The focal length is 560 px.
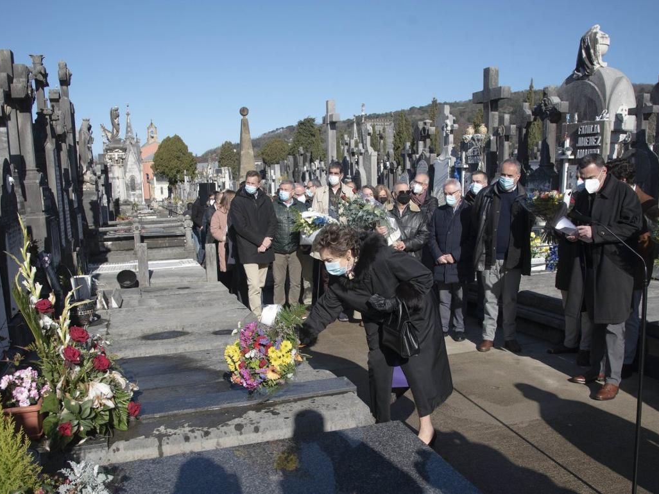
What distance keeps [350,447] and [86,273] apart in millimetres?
11236

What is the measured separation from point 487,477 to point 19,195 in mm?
7311

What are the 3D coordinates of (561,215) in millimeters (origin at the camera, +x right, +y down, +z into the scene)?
(2362, -324, 5842)

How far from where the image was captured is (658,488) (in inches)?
152

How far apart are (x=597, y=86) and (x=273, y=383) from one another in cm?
1843

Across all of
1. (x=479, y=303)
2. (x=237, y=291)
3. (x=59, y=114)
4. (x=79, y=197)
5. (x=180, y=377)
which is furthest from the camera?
(x=79, y=197)

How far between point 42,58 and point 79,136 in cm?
1140

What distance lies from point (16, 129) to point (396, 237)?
7166 millimetres

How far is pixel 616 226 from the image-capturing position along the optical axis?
5341mm

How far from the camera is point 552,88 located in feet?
53.8

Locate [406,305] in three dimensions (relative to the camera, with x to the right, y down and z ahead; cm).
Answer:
(53, 41, 394)

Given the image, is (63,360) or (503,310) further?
(503,310)

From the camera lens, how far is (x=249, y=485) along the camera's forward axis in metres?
3.10

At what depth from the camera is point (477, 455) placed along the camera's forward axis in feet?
14.4

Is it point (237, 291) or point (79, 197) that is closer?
point (237, 291)

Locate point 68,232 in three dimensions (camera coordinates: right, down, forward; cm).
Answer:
(-583, -32, 1240)

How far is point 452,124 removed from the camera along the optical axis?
81.2ft

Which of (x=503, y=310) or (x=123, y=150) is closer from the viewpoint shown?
(x=503, y=310)

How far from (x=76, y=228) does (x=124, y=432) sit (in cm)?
1168

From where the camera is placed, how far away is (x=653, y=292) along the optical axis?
7554mm

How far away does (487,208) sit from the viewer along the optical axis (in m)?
7.00

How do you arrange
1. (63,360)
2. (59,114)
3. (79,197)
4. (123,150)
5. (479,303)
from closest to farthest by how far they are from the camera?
(63,360) → (479,303) → (59,114) → (79,197) → (123,150)

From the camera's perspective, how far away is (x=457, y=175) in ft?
73.3
